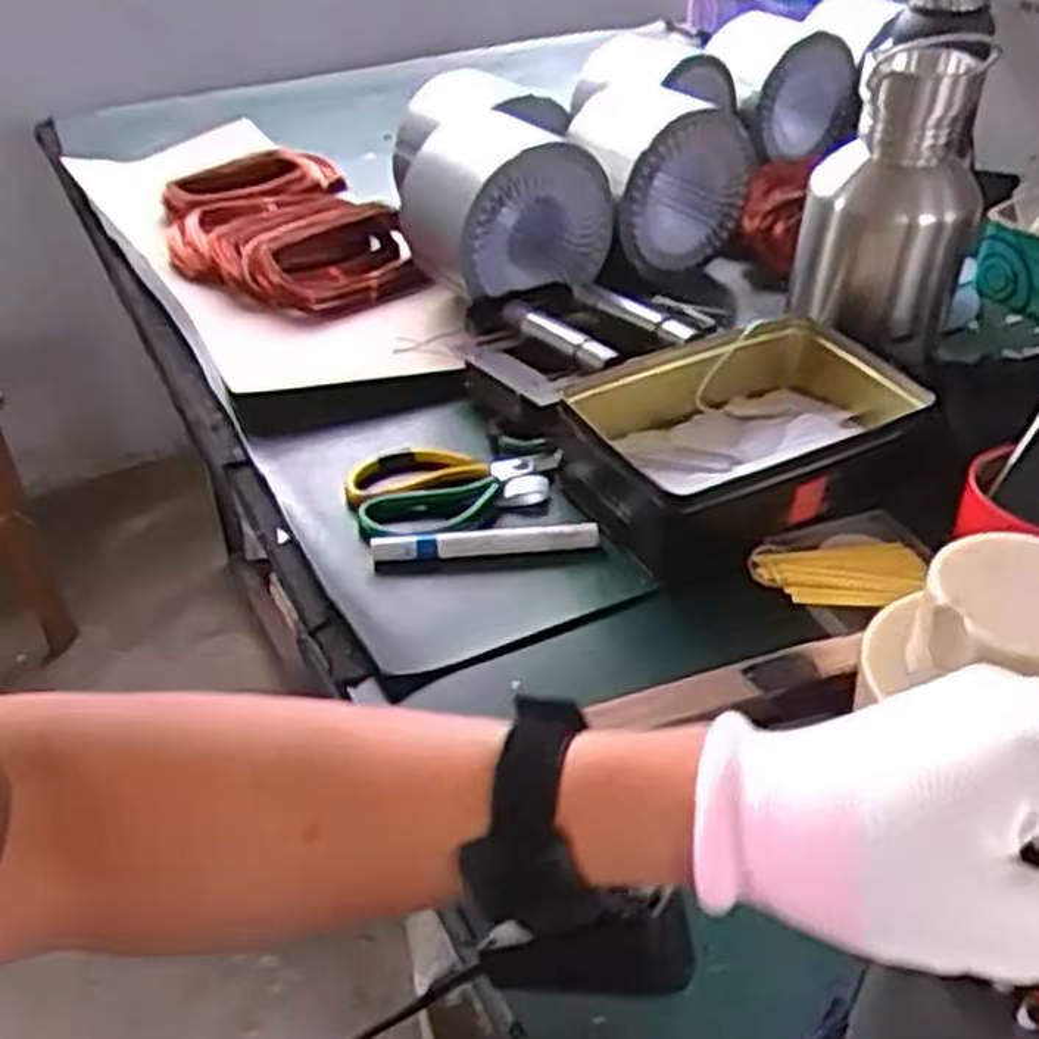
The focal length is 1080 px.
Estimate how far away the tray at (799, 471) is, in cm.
72.6
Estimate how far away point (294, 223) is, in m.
1.062
